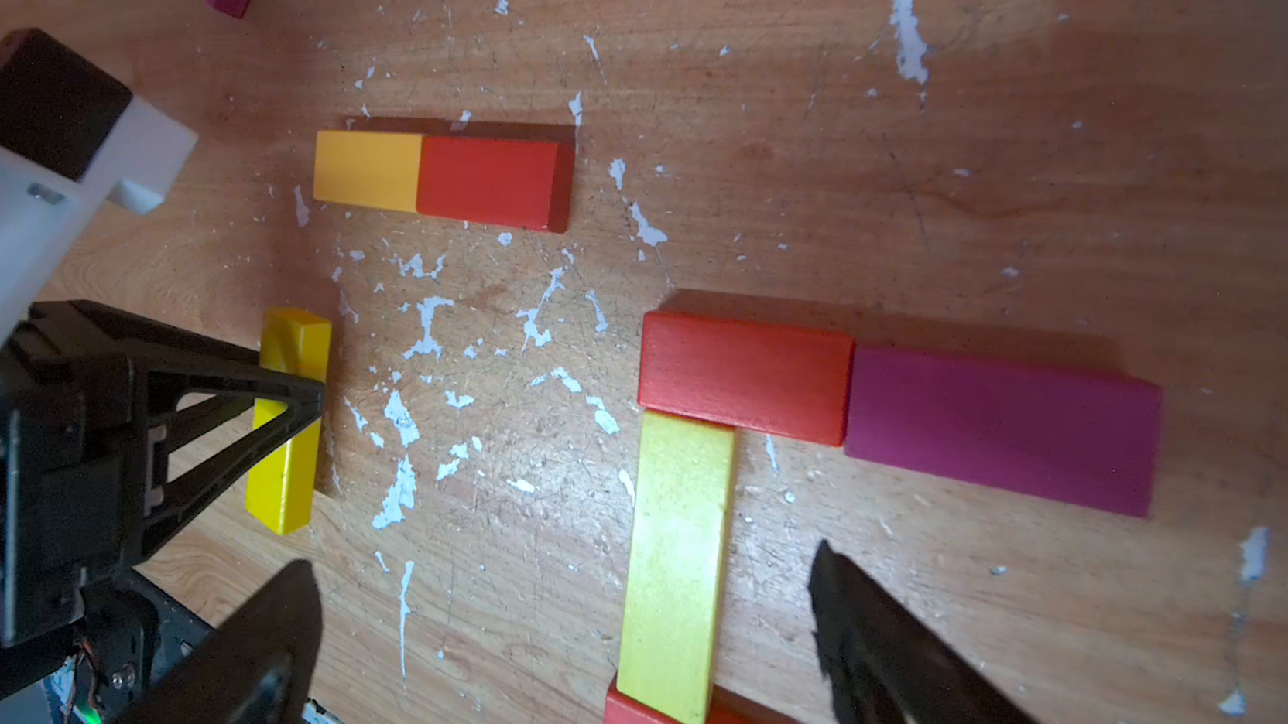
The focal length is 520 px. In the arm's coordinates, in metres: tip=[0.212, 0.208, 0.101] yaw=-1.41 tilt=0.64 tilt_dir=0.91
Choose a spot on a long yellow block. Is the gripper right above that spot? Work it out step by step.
Long yellow block: pixel (679, 560)
Where the gripper would land: (680, 464)
Offset right in the image ≈ -0.001 m
Offset up in the image ≈ -0.028 m
Image right, in the arm's axes = (cos(yaw), sin(yaw)) = (cos(-1.41), sin(-1.41)) = (0.160, -0.987)
Image up, in the arm's axes = (-sin(yaw), cos(yaw)) = (0.987, 0.160)
Move = offset right × image right + offset up × image up = -0.001 × (0.160, -0.987) + (-0.028) × (0.987, 0.160) = (-0.028, -0.003) m
Goal = tip + move = (0.212, 0.208) + (-0.028, -0.003) = (0.184, 0.205) m
Length of the move = √((-0.028)² + (-0.003)²) = 0.028 m
Lined up (within 0.02 m)? 0.028 ≥ 0.02, so no
